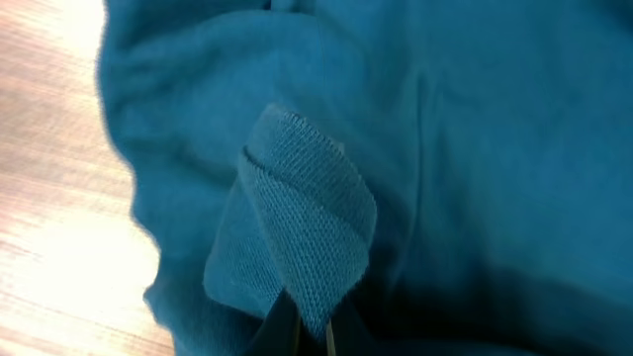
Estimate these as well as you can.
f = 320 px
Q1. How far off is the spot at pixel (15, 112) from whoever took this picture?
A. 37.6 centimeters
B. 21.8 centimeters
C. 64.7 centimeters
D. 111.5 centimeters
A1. B. 21.8 centimeters

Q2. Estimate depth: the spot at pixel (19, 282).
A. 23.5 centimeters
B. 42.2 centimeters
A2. A. 23.5 centimeters

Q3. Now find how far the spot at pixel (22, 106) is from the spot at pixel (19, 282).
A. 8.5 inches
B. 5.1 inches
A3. B. 5.1 inches

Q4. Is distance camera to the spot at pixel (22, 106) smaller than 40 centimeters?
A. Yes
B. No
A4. A. Yes

